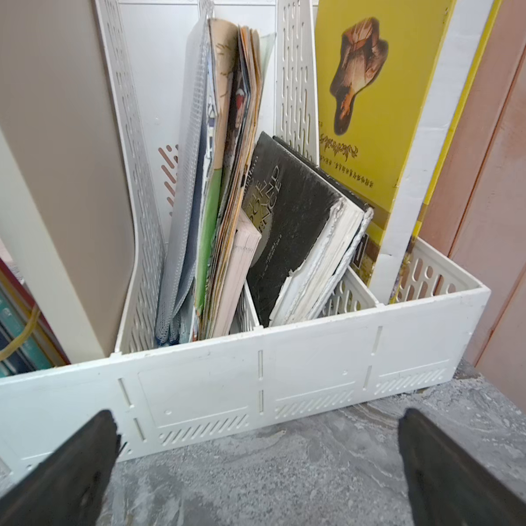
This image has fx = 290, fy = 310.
In this wrist-cam shot, is the white file organizer at (x=182, y=395) on the left or the right side of the fingers? Answer in a sentence.
Answer:
I'm going with left.
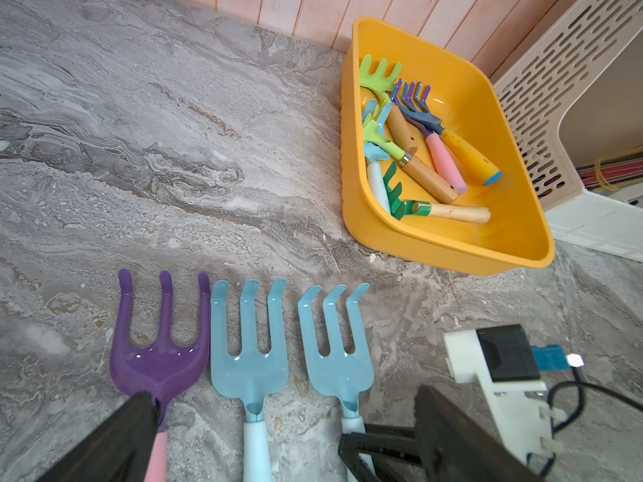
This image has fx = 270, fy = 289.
In this wrist-cam shot, is the pale blue hand rake at (x=249, y=375) on the left or the right side of the fingers? Answer in a sentence.
Answer:
I'm going with left.
